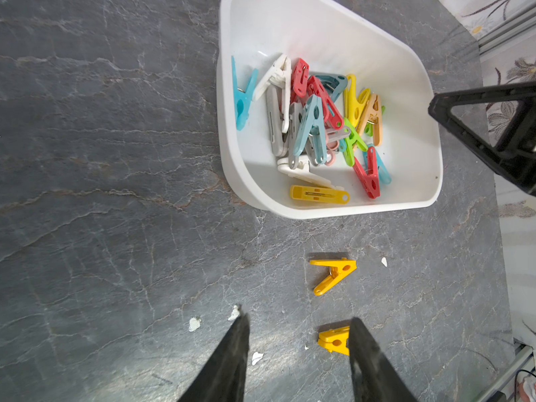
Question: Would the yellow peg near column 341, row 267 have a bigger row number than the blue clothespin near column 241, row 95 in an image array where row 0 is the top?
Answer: yes

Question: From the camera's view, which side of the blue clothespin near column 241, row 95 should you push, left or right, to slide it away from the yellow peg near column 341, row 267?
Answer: right

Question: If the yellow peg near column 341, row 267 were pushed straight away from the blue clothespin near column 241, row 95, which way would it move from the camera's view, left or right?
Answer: right

